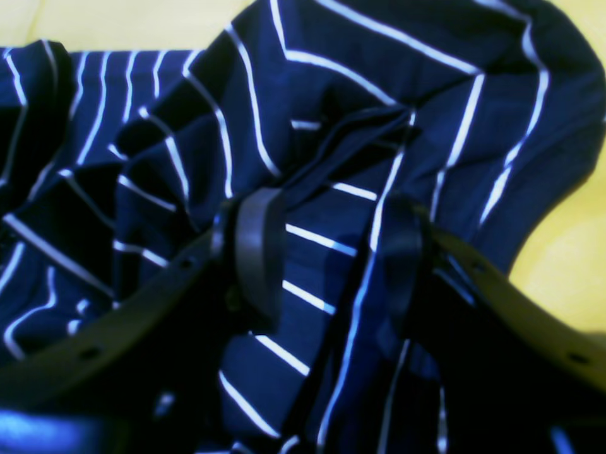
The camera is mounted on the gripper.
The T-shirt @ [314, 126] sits one hundred thirty-six millimetres from the camera.
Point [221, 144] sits one hundred fifty-six millimetres from the camera.
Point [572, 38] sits one hundred twelve millimetres from the camera.
